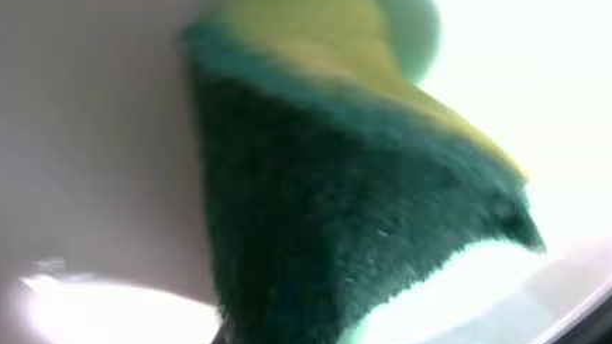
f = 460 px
- the sponge located at (337,205) depth estimate: 9.0 centimeters
- viewer distance to the spot at (105,258): 9.7 centimeters
- measured depth of the spot at (306,271): 8.6 centimeters
